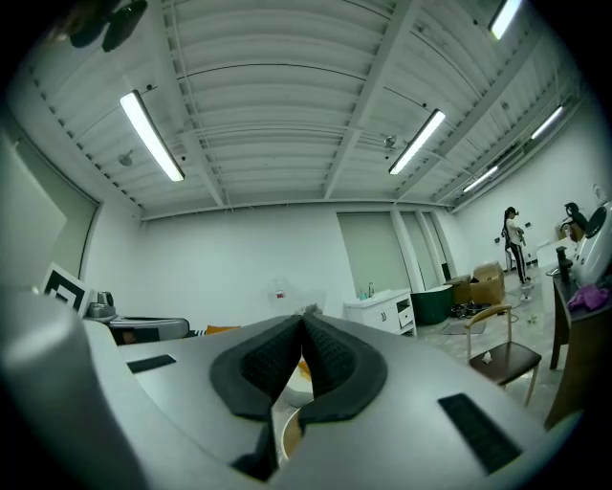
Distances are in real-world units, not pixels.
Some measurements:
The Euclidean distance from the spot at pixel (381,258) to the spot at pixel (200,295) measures 331.9 cm.
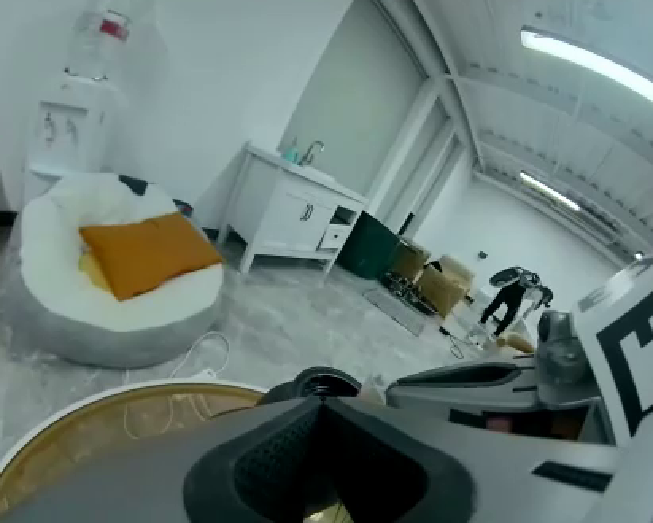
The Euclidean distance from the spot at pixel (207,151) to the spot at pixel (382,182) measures 207.7 cm.
